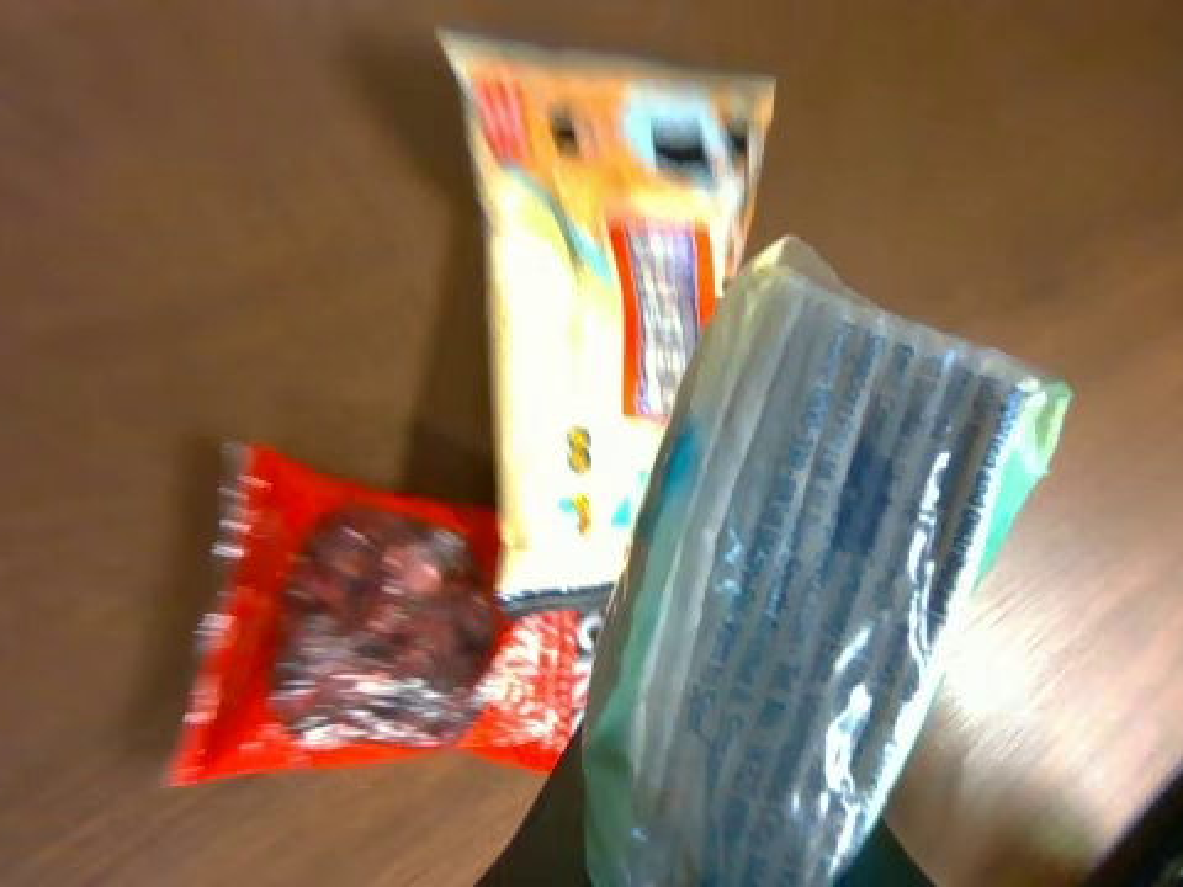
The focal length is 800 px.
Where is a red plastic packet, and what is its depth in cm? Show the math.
Location: (373, 664)
Edge pixels: (207, 613), (572, 675)
Apparent size = √((572 - 207)² + (675 - 613)²) = 370 px
True size ≈ 12.6 cm
Distance from the camera = focal length × true size / apparent size = 800 × 12.6 / 370 = 27.2 cm
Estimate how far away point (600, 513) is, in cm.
30.8
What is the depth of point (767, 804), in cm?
6.1
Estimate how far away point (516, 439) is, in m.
0.30
